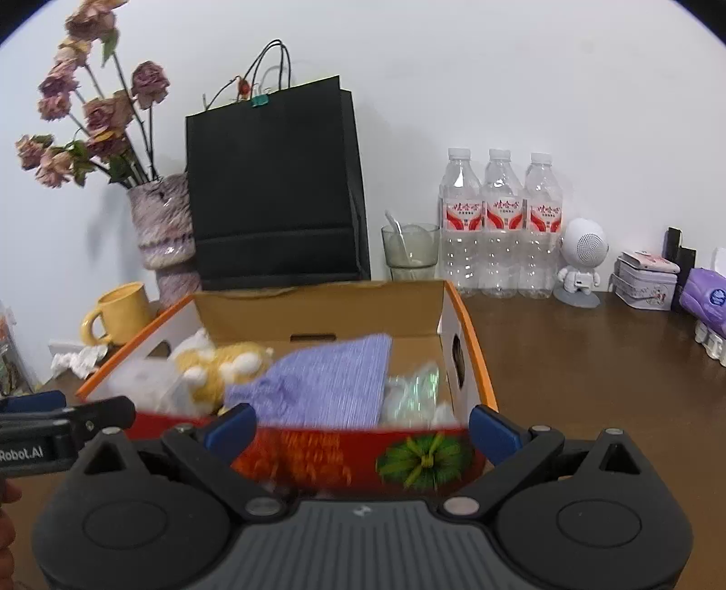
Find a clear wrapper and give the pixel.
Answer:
(411,390)

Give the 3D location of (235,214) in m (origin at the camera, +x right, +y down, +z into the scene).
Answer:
(-0.186, -0.161, 0.442)

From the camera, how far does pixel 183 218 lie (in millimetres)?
475

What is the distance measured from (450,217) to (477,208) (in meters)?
0.043

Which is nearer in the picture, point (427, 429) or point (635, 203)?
point (427, 429)

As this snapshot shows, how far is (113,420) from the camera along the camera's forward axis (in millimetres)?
144

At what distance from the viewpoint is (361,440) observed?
0.184 meters

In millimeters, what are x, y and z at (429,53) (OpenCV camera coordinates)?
(99, -422, 386)

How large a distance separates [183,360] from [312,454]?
170 mm

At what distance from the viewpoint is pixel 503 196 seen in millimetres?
431

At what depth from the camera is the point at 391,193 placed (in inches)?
19.93

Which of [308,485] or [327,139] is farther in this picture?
[327,139]

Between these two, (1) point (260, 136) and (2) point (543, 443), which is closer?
(2) point (543, 443)

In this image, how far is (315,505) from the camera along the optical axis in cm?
5.6

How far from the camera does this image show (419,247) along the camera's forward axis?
492 millimetres

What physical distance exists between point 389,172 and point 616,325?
41.9cm

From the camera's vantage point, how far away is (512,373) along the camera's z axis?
1.081 feet

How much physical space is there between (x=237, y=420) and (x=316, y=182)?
1.188 ft

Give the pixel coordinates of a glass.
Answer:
[411,250]
